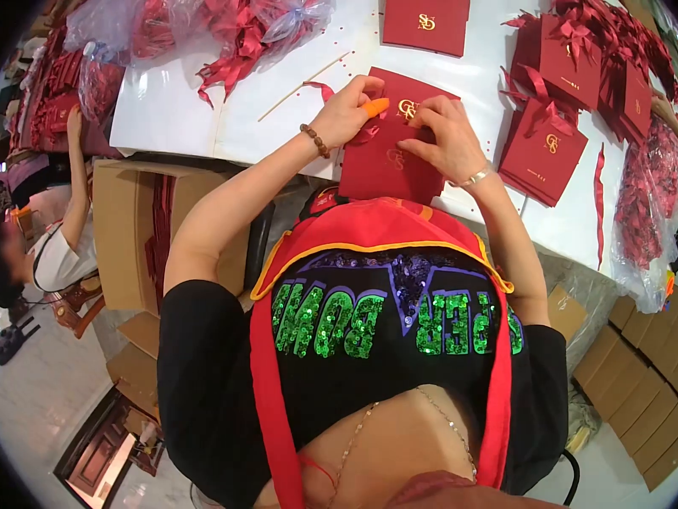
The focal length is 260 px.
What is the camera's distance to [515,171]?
1.142ft

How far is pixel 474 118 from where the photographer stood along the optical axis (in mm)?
360

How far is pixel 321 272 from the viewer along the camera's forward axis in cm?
18.0

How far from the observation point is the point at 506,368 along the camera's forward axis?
5.60 inches

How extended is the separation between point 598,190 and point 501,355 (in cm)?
53.3

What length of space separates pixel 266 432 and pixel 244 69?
1.656 ft

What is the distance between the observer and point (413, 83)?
0.309 m

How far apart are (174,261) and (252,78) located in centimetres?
34.4

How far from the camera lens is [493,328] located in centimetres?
16.2

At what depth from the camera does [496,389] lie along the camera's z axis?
0.132 meters

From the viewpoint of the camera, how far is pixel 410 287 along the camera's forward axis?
0.590ft

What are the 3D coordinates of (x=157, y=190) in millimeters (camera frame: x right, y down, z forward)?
(-597, -208, 682)

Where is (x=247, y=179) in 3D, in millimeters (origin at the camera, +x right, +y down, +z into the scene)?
(-100, -81, 262)

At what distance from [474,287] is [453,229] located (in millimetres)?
136

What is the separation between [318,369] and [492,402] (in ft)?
0.383

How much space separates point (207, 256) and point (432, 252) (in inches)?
8.82

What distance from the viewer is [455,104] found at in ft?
0.814

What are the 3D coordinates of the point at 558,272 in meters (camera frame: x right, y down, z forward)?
(1.619, 0.132, 1.423)
